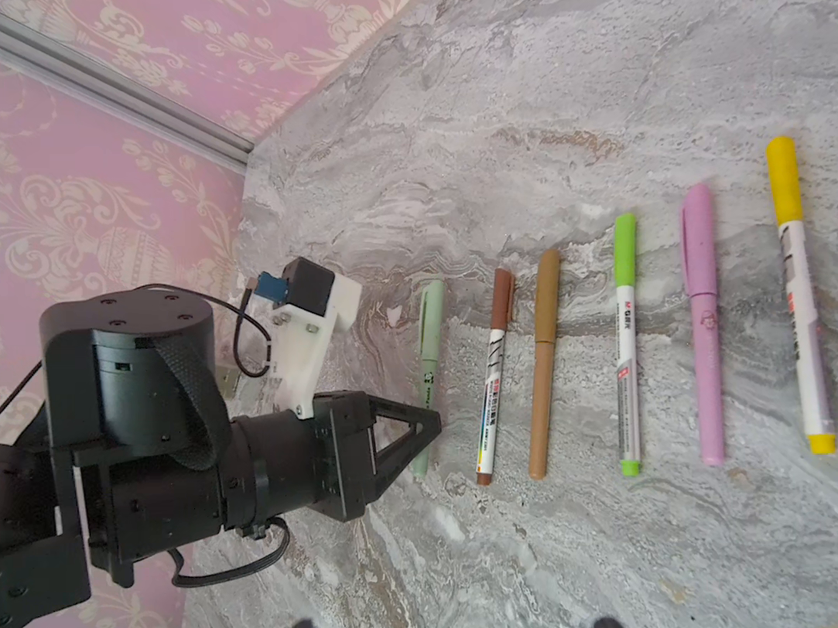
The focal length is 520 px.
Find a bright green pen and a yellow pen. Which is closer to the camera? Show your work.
Bright green pen: at (627, 349), depth ≈ 29.0 cm
Yellow pen: at (799, 302), depth ≈ 23.5 cm
Comparison: 23.5 < 29.0
Closer to the camera: yellow pen
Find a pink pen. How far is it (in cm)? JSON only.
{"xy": [704, 333], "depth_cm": 26.3}
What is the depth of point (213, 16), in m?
0.617
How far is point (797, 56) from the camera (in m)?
0.267
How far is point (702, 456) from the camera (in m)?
0.255
